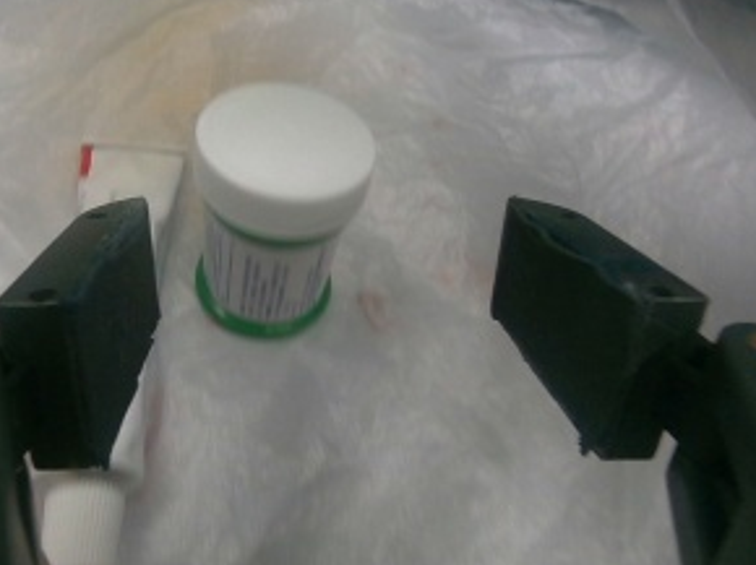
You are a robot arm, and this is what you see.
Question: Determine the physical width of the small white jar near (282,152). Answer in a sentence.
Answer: The real-world width of the small white jar near (282,152) is close to 3.3 centimetres.

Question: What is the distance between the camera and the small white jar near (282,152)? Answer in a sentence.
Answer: The camera sees the small white jar near (282,152) at a depth of 12.1 centimetres.

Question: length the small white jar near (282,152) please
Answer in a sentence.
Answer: The longest side of the small white jar near (282,152) is approximately 6.4 centimetres.

